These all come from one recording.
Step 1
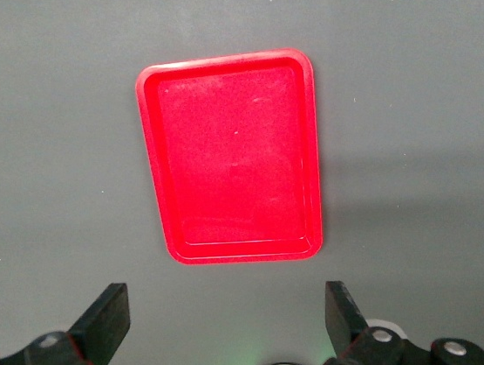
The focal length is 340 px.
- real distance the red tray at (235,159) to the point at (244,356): 395 mm
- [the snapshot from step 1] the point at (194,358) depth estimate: 681 mm
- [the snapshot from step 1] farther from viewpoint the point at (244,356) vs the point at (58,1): The point at (244,356)
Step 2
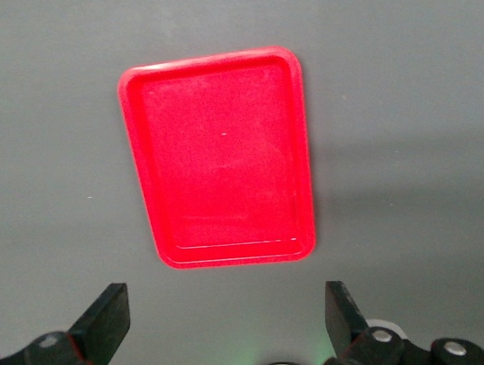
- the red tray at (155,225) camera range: 567 mm
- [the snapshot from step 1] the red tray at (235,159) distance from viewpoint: 548 mm
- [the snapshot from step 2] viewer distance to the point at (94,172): 565 mm
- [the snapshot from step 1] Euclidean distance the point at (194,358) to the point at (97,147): 449 mm
